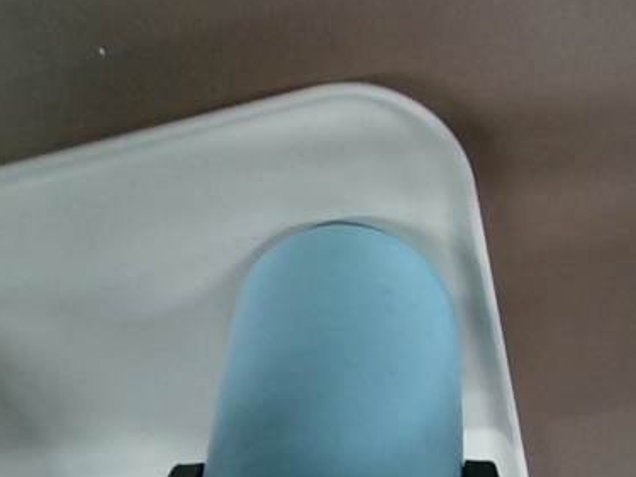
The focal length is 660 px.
Query: Tell me the distance between the camera and the cream rectangular tray at pixel (83, 270). Give it in cm. A rough figure will do.
Result: around 20 cm
Query: Based on this photo, what's the distance between the light blue tapered cup at pixel (331, 423) and the cream rectangular tray at pixel (83, 270) in cm? A rough figure will do.
Result: around 10 cm
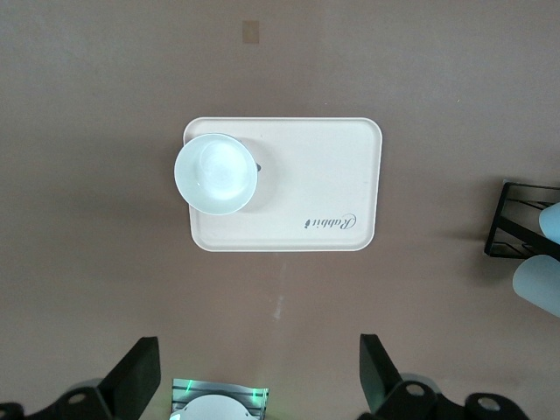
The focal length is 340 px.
Query: Tell me the distance between the camera and the tray at pixel (340, 175). Give it in cm. A rough figure will do.
Result: around 55 cm
Query: Based on this photo, what's the distance between the tray at pixel (340, 175) and the spot at pixel (243, 180) in cm? A rough figure will do.
Result: around 16 cm
